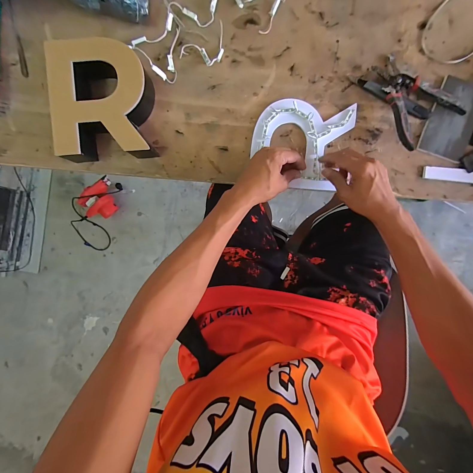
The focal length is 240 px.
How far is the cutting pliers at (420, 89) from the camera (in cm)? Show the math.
Edge pixels: (372, 67), (466, 112)
Physical size across the line of sight ≈ 18.3 cm
Apparent size = √((466 - 372)² + (112 - 67)²) = 104 px
Distance from the camera = focal length · physical size / apparent size = 240 · 18.3 / 104 = 42.2 cm
